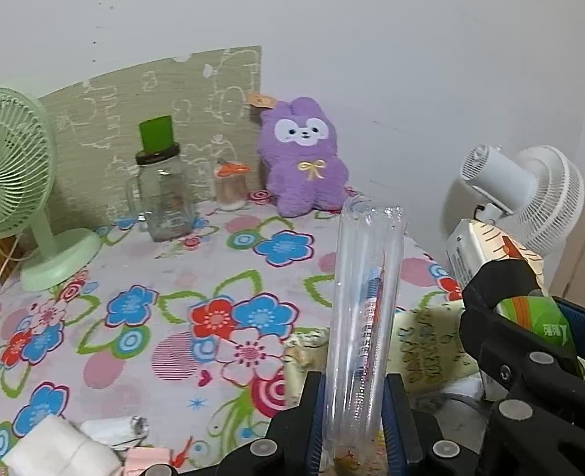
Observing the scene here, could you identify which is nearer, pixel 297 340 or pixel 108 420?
pixel 297 340

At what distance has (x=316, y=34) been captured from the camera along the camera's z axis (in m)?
0.568

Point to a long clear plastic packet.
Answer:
[364, 316]

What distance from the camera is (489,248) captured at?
0.120 metres

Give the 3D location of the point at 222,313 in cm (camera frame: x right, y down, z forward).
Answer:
(-7.8, 8.0, 36.6)

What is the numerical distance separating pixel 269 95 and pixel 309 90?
0.077 metres

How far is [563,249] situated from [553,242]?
0.638 m

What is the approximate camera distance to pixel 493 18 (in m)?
0.599

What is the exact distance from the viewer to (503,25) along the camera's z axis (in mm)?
610

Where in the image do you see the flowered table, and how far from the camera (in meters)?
(133, 327), 0.356 meters

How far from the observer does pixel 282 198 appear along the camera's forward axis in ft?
1.813

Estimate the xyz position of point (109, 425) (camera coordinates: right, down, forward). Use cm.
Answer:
(-16.1, 14.4, 22.9)

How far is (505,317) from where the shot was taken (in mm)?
100

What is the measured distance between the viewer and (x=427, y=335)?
0.676 feet

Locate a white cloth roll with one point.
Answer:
(60, 465)

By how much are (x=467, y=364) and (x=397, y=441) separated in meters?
0.194

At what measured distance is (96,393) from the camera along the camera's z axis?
0.906 feet

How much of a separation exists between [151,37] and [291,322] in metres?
0.533

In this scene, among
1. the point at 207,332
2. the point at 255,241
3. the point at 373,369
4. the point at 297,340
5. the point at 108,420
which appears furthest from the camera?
the point at 255,241

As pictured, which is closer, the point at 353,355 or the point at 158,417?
the point at 353,355
